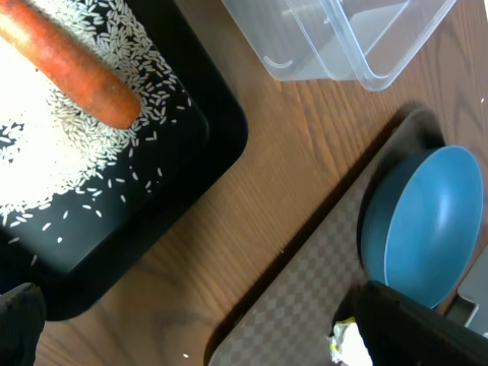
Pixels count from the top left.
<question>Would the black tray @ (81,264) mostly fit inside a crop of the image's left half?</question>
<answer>yes</answer>
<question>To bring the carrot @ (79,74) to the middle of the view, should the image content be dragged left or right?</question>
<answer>right</answer>
